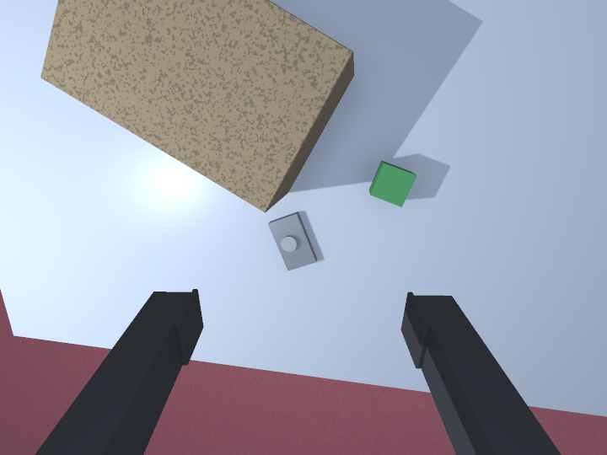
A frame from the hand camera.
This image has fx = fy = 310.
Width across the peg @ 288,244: 2 centimetres
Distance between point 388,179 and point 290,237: 14 centimetres
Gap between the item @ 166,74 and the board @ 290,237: 3 centimetres
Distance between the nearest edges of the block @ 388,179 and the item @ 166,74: 8 centimetres
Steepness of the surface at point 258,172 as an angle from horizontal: 0 deg
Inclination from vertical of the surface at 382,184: 90 deg
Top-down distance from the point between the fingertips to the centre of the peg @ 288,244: 11 centimetres
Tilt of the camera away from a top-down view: 19 deg
